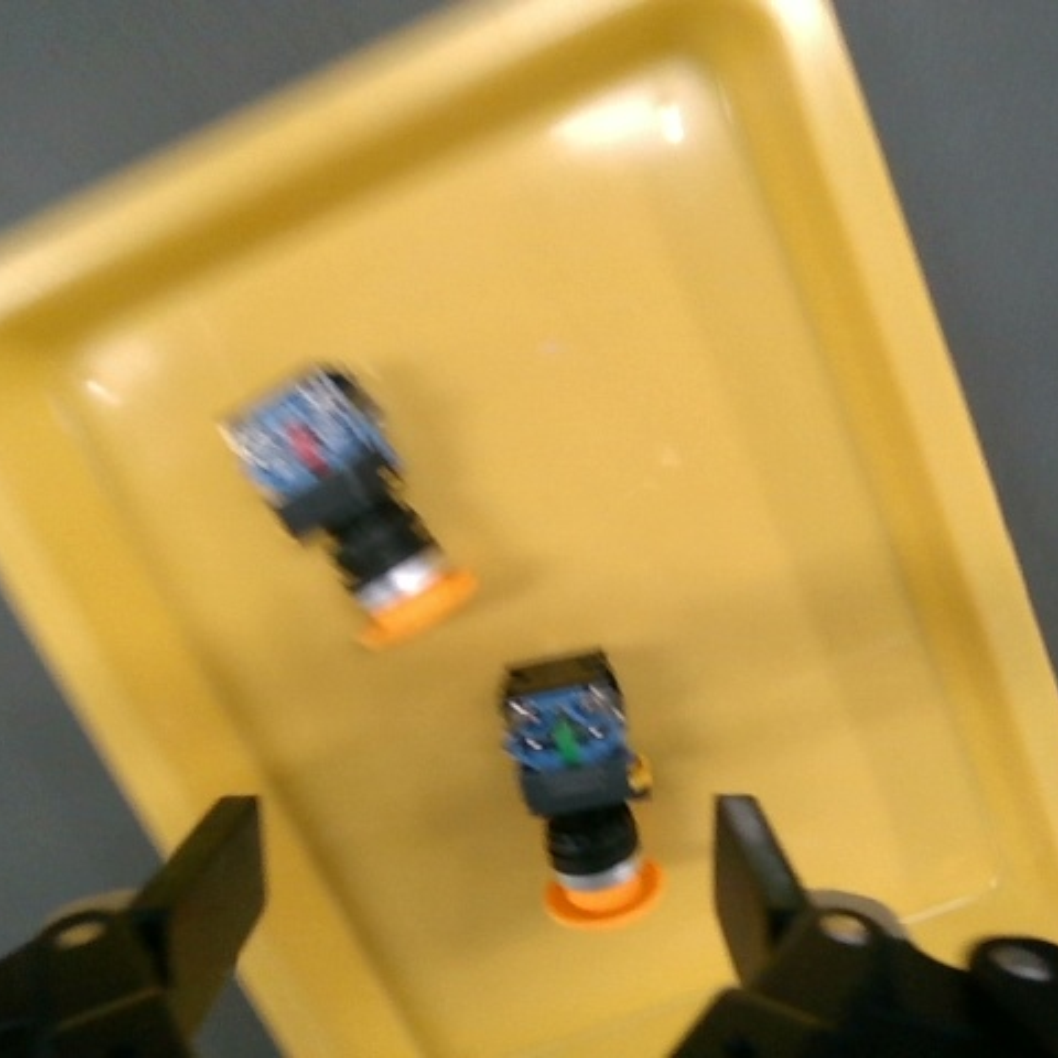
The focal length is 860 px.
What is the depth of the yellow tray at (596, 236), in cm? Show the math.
True span ≈ 26.7 cm
Opposite edges: (82, 718), (969, 422)
Span in pixels = √((969 − 82)² + (718 − 422)²) = 935 px
Depth = focal length × true span / span in pixels = 860 × 26.7 / 935 = 24.6 cm
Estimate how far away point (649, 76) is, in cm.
23.8
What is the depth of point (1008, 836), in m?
0.280
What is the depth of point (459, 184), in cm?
24.5
